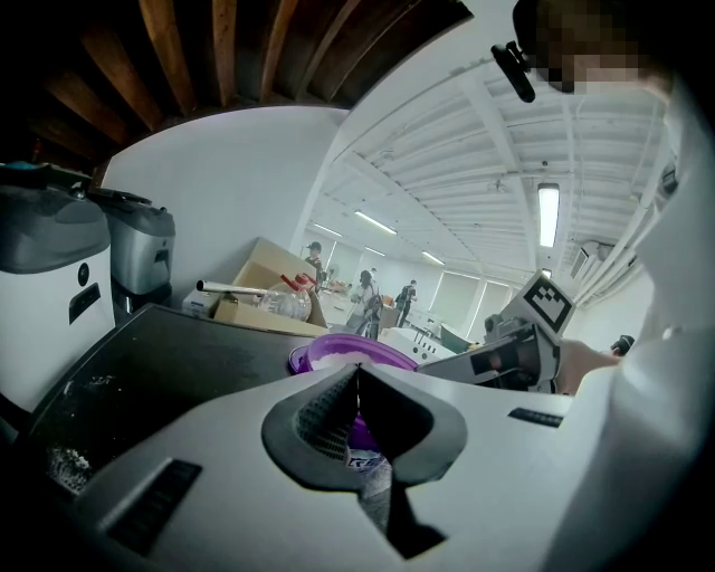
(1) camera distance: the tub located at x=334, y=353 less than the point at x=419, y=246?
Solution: Yes.
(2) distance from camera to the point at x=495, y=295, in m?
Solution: 3.869 m.
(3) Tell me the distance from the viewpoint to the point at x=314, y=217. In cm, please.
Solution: 472.9 cm.
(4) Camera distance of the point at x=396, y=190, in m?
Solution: 2.435 m.
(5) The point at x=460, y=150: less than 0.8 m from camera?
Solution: No.
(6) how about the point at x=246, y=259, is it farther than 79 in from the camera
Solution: No.
